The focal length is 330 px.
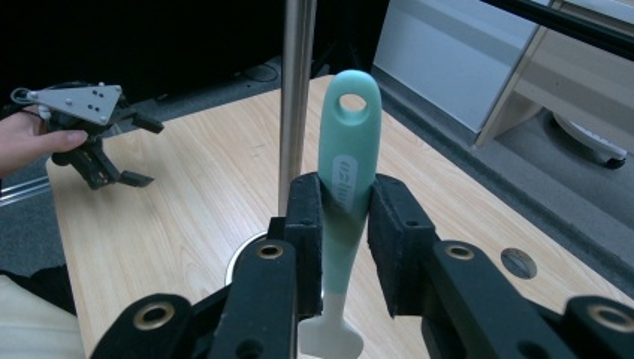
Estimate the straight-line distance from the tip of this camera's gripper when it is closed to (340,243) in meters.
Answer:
0.021

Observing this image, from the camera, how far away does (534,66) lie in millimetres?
1277

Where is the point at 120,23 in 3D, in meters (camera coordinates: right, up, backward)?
(-0.793, 0.631, -1.305)

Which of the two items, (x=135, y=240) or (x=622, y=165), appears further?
(x=622, y=165)

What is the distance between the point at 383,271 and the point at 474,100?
64.72 inches

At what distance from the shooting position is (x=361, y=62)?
167.0cm

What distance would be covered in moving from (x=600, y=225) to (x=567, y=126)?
1.802ft

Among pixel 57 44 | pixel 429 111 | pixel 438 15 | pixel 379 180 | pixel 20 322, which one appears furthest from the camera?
pixel 429 111

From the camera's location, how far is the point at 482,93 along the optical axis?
146.8 cm

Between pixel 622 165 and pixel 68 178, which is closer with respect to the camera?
pixel 68 178

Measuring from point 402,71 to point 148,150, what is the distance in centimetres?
155.9

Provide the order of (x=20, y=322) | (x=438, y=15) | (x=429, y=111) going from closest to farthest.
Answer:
(x=20, y=322) < (x=438, y=15) < (x=429, y=111)

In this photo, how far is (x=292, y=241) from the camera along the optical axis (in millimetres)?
75

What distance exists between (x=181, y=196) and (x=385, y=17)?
1540mm

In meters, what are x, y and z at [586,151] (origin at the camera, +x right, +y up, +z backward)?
(1.381, 0.139, -1.646)

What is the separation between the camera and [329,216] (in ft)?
0.370

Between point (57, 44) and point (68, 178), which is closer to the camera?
point (68, 178)

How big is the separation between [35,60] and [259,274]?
1635 mm

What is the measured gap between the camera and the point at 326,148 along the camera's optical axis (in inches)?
3.71

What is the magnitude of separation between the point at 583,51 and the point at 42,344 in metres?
1.600

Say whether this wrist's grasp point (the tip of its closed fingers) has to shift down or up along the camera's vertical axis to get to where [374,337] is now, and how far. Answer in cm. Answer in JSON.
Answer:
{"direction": "down", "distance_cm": 17.7}

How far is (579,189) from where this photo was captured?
1452 millimetres

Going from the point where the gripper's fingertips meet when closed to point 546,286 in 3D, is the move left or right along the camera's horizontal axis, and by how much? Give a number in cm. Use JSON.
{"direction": "right", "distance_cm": 30.3}

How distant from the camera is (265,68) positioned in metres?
1.981

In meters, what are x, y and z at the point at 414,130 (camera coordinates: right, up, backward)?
(0.511, 0.250, -1.684)

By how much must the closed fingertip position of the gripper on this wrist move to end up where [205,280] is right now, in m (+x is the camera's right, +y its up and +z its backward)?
(-0.147, -0.120, -0.292)

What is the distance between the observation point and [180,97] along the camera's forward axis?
168.4 cm
